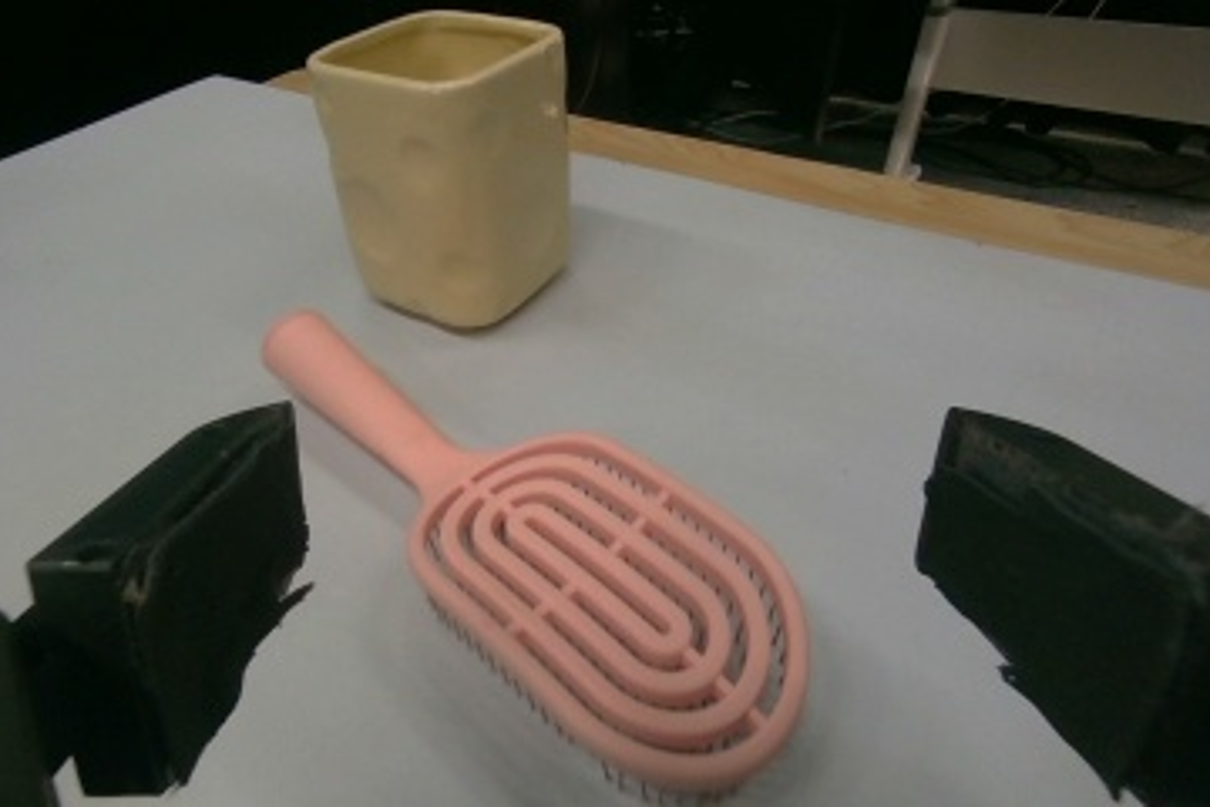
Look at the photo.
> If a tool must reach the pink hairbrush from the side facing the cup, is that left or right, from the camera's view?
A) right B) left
B) left
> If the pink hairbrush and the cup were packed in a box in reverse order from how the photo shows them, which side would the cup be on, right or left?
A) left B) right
B) right
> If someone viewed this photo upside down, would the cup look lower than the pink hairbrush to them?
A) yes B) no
A) yes
